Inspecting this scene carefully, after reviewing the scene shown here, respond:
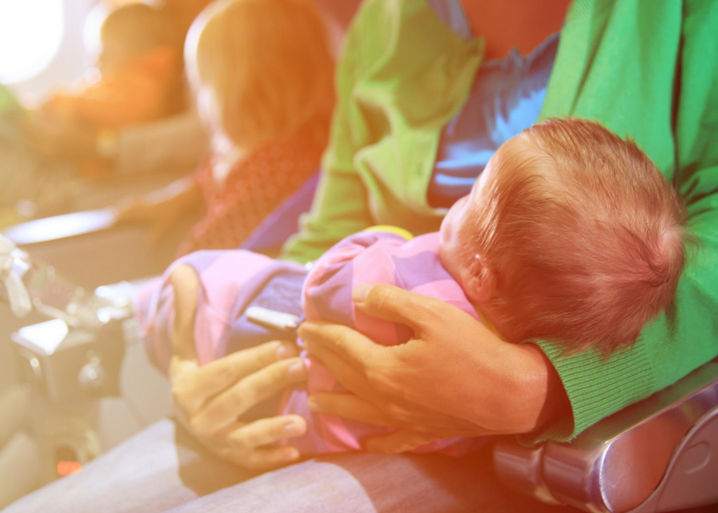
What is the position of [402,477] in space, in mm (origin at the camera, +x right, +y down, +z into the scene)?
(35, 176, 595)

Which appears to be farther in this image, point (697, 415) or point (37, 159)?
point (37, 159)

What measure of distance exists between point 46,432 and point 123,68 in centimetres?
124

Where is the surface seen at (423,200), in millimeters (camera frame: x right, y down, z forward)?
(59, -51, 681)

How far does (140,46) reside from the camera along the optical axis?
1.72m

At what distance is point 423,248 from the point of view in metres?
0.59

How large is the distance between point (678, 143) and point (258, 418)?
0.42 meters

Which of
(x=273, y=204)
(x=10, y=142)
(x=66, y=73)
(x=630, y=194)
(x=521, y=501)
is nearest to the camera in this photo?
(x=630, y=194)

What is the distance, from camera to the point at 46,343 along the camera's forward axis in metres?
0.64

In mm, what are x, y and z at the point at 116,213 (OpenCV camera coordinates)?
(-355, -63, 1112)

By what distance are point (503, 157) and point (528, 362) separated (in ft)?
0.48

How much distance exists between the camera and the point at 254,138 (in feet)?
3.11

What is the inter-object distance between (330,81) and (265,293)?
44 centimetres

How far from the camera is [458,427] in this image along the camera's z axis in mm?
554

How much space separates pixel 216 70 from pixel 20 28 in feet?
6.52

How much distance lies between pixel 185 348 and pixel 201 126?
0.95 meters

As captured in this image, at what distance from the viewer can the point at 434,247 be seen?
590 millimetres

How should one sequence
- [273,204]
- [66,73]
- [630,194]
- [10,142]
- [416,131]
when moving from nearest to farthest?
[630,194]
[416,131]
[273,204]
[10,142]
[66,73]

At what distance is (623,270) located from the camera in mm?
485

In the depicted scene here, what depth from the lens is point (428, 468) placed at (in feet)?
1.98

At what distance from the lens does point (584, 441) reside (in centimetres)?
50

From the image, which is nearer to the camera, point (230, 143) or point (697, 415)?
point (697, 415)

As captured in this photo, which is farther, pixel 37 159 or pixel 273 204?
pixel 37 159
